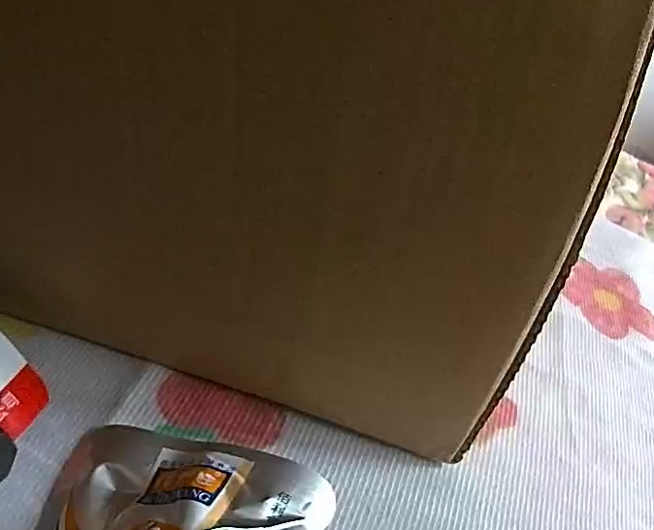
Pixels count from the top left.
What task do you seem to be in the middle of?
Possibly packing or unpacking a box

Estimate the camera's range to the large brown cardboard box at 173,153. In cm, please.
11.3

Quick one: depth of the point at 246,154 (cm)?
11.0

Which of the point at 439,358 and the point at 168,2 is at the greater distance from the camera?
point at 439,358

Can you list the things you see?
Cardboard box, silver packet, red and white object, floral cloth

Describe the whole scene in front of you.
A big piece of plain brown cardboard, which looks like the side of a box, fills most of the view. It stands on a white ribbed cloth printed with red flowers. In front of it lies a shiny silver packet with an orange and dark blue label, and a red and white object is partly visible at the left edge.

